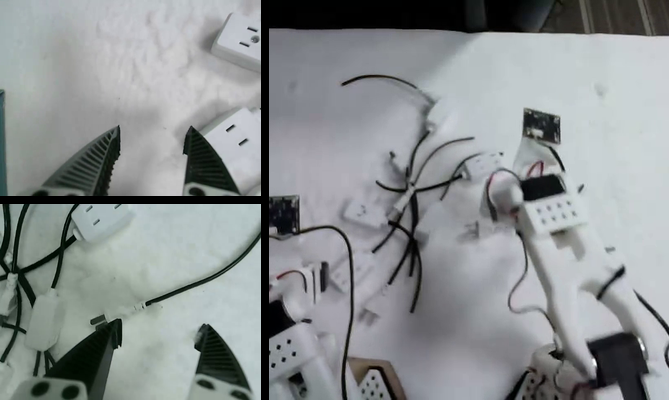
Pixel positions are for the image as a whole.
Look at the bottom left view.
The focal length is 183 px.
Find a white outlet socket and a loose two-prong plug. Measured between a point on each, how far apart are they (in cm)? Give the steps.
White outlet socket: at (102, 216), depth ≈ 14.8 cm
Loose two-prong plug: at (126, 310), depth ≈ 17.8 cm
Difference across the image ≈ 7.8 cm
Depth difference = 17.8 − 14.8 = 3.0 cm
Straight-line distance = √(difference across the image² + depth difference²) = √(7.8² + 3.0²) = 8.4 cm
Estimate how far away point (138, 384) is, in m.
0.189
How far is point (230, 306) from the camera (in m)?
0.163
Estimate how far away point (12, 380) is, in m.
0.212
